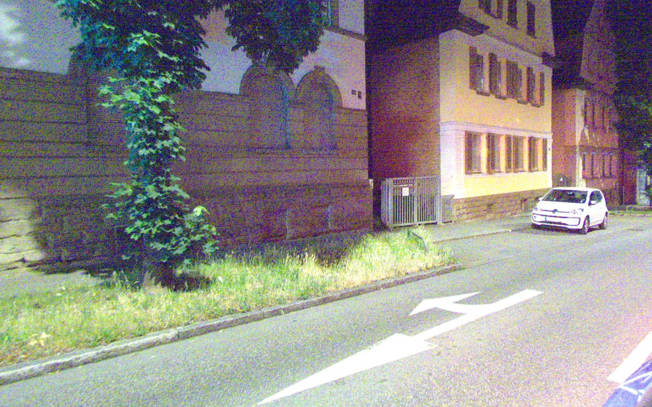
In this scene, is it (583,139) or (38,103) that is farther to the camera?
(583,139)

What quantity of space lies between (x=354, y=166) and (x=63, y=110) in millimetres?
6972

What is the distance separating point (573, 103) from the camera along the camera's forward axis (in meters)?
23.8

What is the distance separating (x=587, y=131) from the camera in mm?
24668

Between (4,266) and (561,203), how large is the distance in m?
15.2

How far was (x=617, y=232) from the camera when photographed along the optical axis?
14.0 m

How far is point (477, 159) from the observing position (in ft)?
55.0

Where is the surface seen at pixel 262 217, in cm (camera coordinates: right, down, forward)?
(-142, 31, 909)

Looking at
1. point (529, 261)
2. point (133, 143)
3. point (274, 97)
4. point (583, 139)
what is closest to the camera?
point (133, 143)

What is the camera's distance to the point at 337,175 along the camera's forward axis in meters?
10.8

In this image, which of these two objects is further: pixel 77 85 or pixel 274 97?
pixel 274 97

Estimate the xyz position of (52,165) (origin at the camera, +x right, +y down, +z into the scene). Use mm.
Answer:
(-4377, -582, 6289)

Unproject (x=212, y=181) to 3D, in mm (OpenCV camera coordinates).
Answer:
(-2338, -436, 8279)

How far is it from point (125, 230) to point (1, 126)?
311 cm

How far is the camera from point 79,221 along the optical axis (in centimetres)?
655

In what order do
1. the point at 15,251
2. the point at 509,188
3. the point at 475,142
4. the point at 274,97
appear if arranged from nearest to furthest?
1. the point at 15,251
2. the point at 274,97
3. the point at 475,142
4. the point at 509,188

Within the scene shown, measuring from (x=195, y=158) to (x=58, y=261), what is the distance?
291 cm

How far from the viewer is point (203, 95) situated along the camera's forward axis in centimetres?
803

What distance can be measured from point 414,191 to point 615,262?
5.77 m

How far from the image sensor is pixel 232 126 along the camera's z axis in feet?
28.0

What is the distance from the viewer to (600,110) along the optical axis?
26.3m

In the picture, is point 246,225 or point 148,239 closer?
point 148,239

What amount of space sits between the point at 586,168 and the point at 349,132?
20667mm
